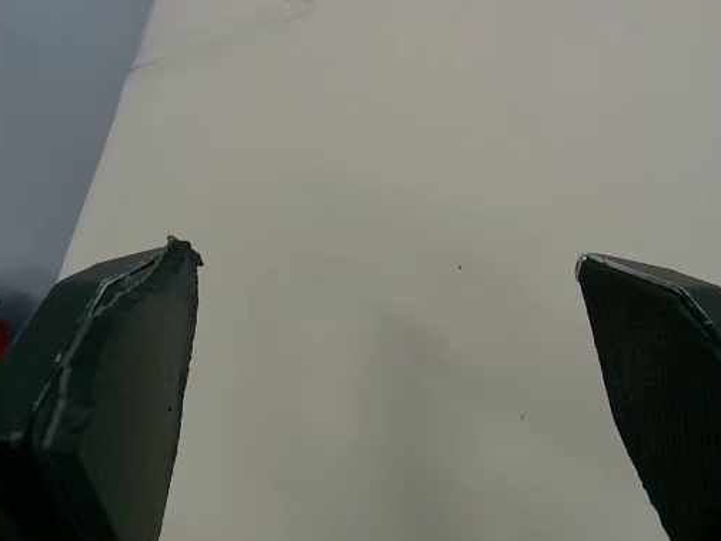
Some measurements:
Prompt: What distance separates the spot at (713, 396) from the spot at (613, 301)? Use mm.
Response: 27 millimetres

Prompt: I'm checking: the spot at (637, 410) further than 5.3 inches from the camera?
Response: no

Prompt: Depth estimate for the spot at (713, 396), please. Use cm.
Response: 6.3 centimetres

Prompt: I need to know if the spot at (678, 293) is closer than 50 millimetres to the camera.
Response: no

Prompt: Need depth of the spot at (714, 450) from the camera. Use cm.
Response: 6.3 centimetres

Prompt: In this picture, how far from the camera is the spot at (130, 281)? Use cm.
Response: 7.3 centimetres

